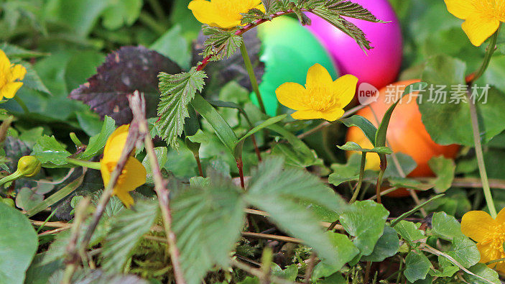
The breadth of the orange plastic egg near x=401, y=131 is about 43 millimeters.
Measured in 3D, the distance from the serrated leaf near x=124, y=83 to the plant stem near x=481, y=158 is 158 millimeters.
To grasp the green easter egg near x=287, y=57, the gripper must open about 46 millimeters.
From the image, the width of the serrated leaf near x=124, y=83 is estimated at 42 millimeters.
